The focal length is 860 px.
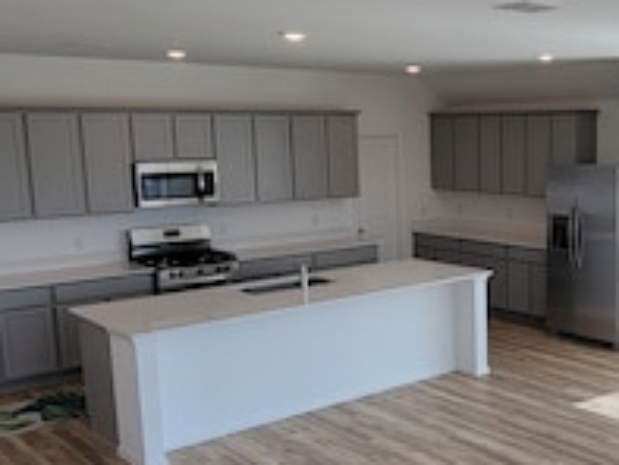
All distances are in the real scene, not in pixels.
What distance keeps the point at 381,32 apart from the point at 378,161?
4.22 meters

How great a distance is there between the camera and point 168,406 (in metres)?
5.58

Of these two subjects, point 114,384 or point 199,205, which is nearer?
point 114,384

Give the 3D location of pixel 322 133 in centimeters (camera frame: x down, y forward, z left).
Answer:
(-93, 843, -18)

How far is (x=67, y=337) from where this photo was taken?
7.15 m

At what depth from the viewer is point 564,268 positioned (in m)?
7.47

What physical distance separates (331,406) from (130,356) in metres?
1.53

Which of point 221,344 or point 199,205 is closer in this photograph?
point 221,344

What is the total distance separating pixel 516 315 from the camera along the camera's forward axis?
8384 millimetres

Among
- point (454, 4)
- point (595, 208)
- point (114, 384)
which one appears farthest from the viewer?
point (595, 208)

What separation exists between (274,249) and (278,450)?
318 cm

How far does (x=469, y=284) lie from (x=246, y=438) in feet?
6.80

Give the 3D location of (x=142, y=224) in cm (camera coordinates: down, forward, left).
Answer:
(-6, 794, 131)

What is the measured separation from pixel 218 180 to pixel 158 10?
3515mm

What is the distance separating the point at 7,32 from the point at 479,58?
3.12 metres

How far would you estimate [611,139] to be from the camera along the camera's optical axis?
24.8 ft

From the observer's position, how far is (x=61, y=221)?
7647 millimetres

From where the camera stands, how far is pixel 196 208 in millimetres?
8167

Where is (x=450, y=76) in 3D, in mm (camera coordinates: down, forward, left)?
(-1554, 8559, -1437)

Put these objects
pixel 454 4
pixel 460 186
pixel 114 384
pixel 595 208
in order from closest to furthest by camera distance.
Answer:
pixel 454 4, pixel 114 384, pixel 595 208, pixel 460 186

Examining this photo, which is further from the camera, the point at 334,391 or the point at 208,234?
the point at 208,234

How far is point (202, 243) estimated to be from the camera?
26.6 ft

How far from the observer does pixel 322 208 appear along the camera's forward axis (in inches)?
352
